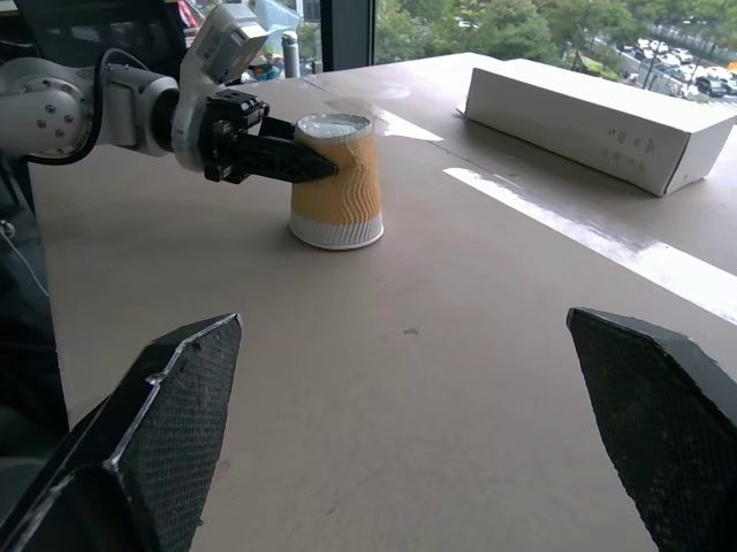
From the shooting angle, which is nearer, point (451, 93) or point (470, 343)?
point (470, 343)

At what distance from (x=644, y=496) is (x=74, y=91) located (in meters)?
0.38

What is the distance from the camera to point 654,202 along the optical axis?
40.4 centimetres

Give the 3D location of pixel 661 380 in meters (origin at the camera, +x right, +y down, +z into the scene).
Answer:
(0.047, 0.016, 0.071)

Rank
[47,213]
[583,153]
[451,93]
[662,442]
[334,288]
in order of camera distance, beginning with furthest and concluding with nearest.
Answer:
1. [451,93]
2. [583,153]
3. [47,213]
4. [334,288]
5. [662,442]

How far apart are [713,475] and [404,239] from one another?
0.30 m

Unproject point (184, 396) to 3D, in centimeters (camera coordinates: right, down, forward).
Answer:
(-2.9, 1.9, 7.3)

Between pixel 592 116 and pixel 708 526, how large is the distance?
463mm

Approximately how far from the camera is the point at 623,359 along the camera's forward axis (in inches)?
3.18

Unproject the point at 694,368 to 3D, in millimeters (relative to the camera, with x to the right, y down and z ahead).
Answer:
(50, 14, 67)

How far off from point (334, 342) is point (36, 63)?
28.4cm

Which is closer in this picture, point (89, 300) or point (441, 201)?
point (89, 300)

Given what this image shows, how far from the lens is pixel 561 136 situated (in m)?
0.48

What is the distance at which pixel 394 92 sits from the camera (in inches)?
26.55

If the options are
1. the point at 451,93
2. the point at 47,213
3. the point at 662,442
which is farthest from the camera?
the point at 451,93

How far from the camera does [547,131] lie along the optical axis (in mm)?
490

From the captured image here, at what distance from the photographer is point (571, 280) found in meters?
0.31

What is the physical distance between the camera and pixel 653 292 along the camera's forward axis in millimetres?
301

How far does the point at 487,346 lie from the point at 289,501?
139mm

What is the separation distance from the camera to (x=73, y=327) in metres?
0.28

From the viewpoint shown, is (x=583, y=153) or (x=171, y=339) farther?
(x=583, y=153)

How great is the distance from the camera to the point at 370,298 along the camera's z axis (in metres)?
0.30

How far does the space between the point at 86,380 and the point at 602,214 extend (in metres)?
0.40
